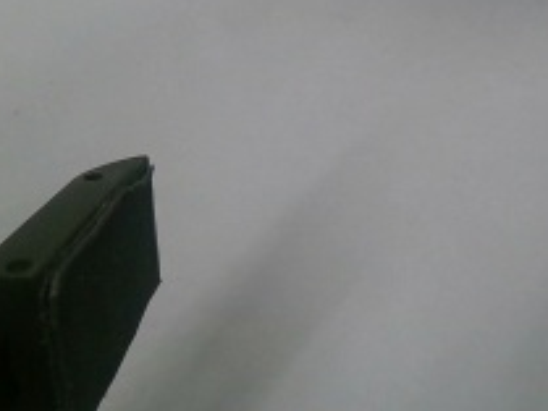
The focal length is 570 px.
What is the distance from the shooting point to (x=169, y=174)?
0.17m

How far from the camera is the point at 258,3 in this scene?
0.20m

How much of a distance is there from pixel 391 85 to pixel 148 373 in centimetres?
12.1

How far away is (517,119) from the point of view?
19.5 centimetres

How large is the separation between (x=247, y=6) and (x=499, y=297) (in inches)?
5.05

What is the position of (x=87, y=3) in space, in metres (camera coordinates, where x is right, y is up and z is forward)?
(-0.061, 0.067, 0.189)

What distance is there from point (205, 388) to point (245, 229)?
0.144 feet

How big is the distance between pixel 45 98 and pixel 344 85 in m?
0.09

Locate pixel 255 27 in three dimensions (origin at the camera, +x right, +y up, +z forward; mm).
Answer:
(-6, 62, 196)

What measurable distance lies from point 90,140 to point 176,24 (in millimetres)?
52

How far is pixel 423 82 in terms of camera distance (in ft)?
0.64

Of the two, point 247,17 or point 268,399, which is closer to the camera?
point 268,399

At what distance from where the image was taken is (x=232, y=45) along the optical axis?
19.1cm

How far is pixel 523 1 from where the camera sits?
0.22 meters

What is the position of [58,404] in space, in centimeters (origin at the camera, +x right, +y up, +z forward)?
(-2.6, -2.4, 7.2)

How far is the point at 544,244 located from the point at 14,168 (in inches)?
6.21

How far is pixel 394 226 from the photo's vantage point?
0.17 metres

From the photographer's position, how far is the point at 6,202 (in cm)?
15.5

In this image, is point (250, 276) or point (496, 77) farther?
point (496, 77)

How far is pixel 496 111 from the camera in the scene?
19.5 cm

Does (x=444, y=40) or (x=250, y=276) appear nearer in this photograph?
(x=250, y=276)

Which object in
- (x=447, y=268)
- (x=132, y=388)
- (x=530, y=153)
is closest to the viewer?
(x=132, y=388)

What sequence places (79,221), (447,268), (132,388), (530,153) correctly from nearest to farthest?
(79,221)
(132,388)
(447,268)
(530,153)
